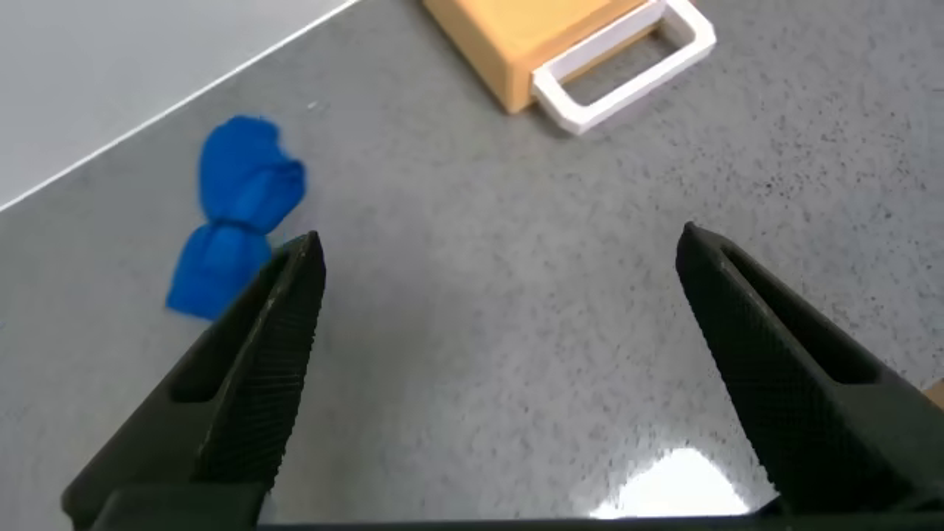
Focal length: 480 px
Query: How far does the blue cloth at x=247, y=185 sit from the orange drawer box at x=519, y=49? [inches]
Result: about 9 in
